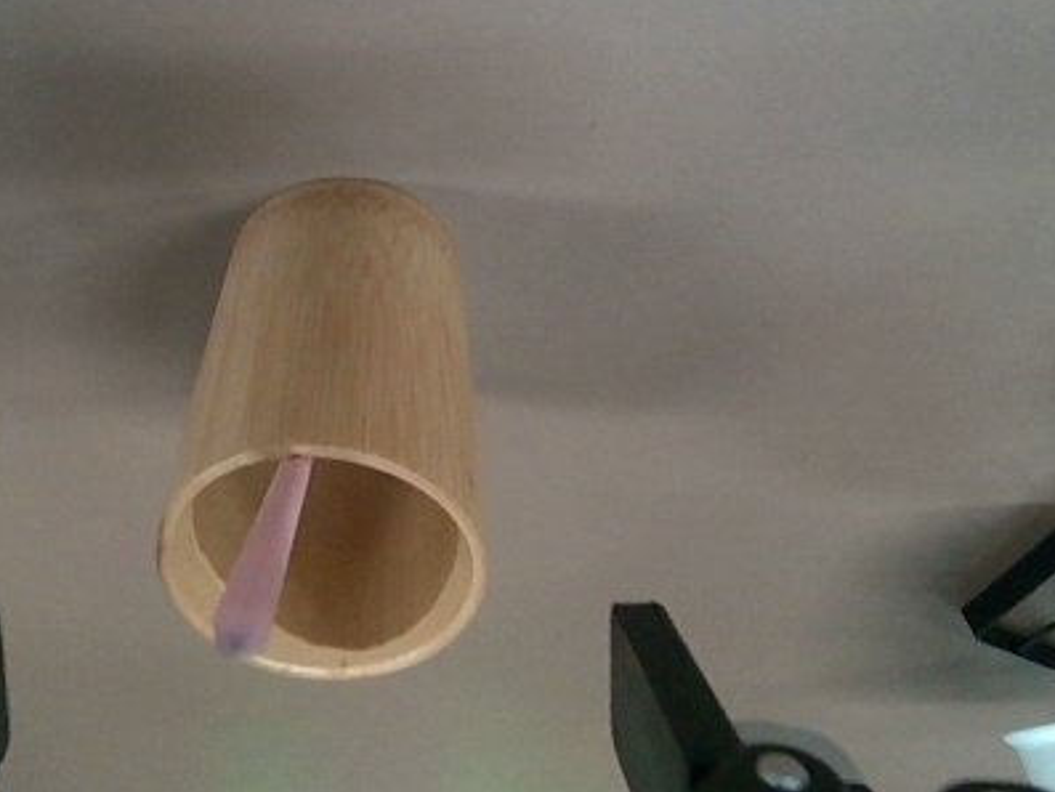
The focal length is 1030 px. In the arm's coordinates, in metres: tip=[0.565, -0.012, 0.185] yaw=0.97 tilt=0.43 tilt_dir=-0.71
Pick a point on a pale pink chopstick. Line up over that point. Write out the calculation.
Pale pink chopstick: at (248, 607)
Spot straight below the gripper: (367, 129)
Offset right in the image ~ -0.010 m
Offset up in the image ~ 0.005 m (as if seen from straight overhead; perspective puts the point's pixel below the landing spot)
Image right, in the arm's axes = (cos(yaw), sin(yaw)) = (cos(0.97), sin(0.97)) = (0.565, 0.825)
Image up, in the arm's axes = (-sin(yaw), cos(yaw)) = (-0.825, 0.565)
Move = offset right * image right + offset up * image up = -0.010 * (0.565, 0.825) + 0.005 * (-0.825, 0.565) = (-0.010, -0.005) m
Target = tip + move = (0.565, -0.012) + (-0.010, -0.005) = (0.555, -0.017) m
Distance to move = sqrt((-0.010)**2 + (-0.005)**2) = 0.011 m
Lined up already (within 0.02 m)? 0.011 < 0.02, so yes
